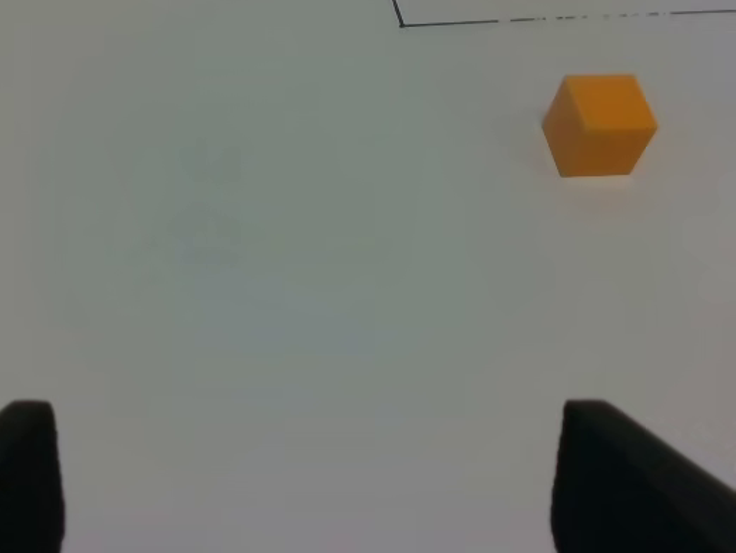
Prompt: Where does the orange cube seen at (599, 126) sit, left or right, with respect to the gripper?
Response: Right.

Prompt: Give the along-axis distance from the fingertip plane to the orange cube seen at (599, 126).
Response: About 33.5 centimeters.

